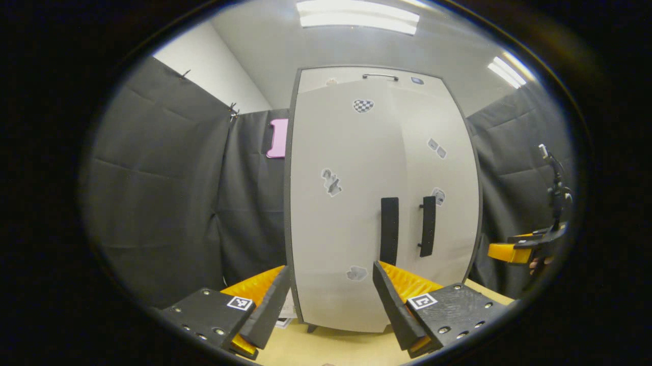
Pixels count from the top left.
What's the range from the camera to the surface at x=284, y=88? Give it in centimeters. 185.9cm
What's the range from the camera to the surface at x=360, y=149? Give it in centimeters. 34.6cm
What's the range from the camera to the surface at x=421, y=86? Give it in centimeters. 34.9cm
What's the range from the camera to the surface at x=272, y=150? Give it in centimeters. 98.5cm
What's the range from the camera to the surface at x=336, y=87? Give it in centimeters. 38.1cm
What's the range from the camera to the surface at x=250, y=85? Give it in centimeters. 154.8cm
